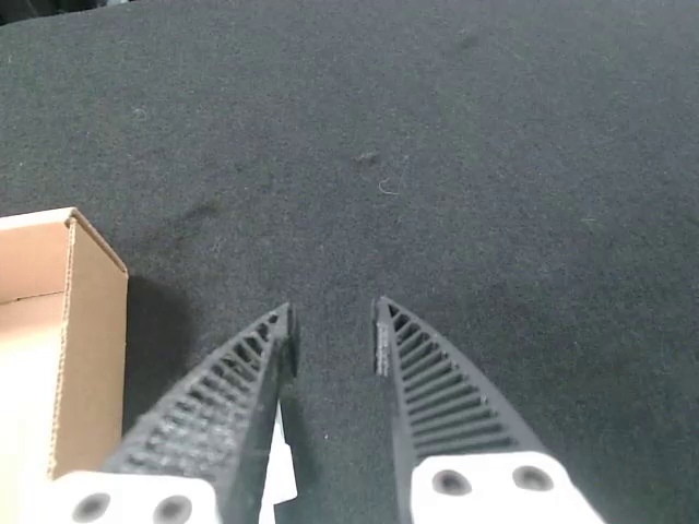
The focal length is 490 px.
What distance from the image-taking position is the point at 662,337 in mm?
200

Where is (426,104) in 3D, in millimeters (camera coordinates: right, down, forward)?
(46, -83, 272)

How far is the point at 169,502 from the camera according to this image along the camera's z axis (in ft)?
0.242

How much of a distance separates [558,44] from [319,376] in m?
0.237

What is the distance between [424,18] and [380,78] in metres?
0.059

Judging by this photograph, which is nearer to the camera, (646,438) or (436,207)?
(646,438)

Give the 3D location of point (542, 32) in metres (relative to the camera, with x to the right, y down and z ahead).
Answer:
(0.119, -0.133, 0.295)

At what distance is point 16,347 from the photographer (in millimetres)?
210

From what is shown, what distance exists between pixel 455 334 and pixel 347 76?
6.47 inches

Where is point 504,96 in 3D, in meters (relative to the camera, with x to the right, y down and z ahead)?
(0.088, -0.087, 0.271)

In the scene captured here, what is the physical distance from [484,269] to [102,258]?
15.9cm

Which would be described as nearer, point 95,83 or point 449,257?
point 449,257

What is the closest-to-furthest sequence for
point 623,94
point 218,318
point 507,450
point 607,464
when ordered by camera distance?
point 507,450
point 607,464
point 218,318
point 623,94

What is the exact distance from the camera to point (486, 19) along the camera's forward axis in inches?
11.98

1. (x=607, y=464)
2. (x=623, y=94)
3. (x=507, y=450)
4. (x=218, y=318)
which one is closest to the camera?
(x=507, y=450)

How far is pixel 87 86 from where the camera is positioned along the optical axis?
11.59 inches

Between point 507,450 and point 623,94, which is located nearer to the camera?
point 507,450

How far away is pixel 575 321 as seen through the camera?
8.07 inches

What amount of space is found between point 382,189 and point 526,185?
0.070 meters

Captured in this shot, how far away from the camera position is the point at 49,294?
22.2cm

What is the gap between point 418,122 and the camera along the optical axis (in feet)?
0.871

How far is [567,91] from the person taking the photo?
0.270 metres
